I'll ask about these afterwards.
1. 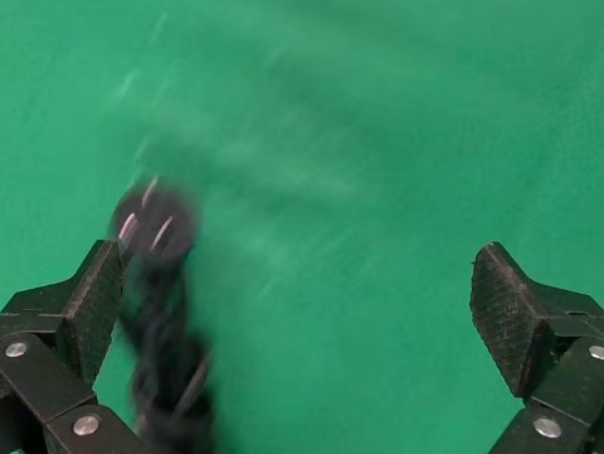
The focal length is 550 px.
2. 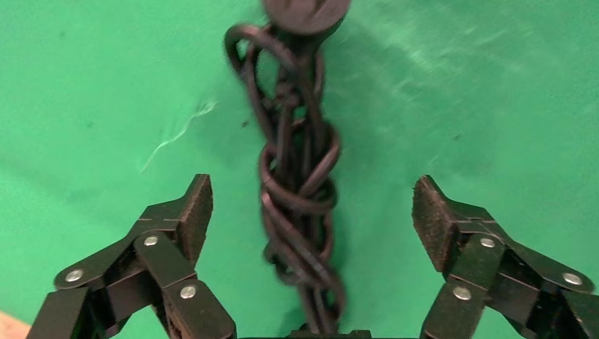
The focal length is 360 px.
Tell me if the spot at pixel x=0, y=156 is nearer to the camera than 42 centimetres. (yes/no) Yes.
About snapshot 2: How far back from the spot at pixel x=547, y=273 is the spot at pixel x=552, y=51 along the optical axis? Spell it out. Six centimetres.
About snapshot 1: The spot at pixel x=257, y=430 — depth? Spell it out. Twenty-seven centimetres.
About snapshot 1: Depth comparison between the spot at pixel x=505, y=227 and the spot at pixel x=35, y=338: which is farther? The spot at pixel x=505, y=227.
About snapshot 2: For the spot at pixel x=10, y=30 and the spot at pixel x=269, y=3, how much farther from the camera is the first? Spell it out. Five centimetres.
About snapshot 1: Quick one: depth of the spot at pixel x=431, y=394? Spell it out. Twenty-six centimetres.
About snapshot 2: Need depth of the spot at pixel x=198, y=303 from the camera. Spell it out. Eight centimetres.
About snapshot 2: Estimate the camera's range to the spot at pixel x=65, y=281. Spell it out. Nine centimetres.
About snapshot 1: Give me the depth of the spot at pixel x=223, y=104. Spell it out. Twenty-five centimetres.
